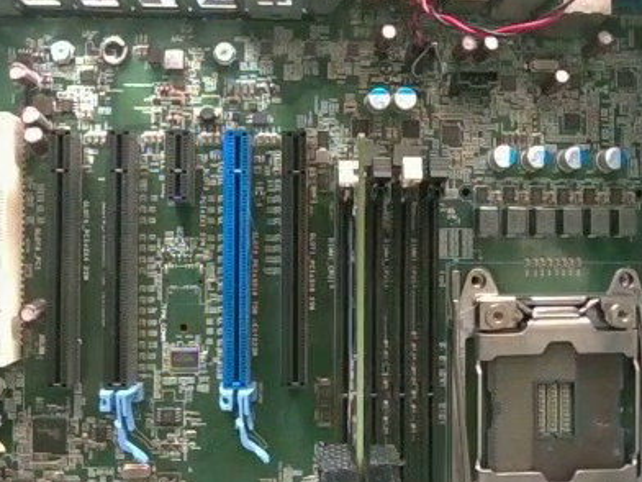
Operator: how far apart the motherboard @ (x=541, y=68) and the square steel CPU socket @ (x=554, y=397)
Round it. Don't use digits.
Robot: Twelve centimetres.
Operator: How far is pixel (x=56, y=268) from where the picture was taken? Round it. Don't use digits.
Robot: Twenty-two centimetres.
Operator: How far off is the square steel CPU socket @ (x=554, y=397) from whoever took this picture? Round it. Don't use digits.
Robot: Twenty-four centimetres.
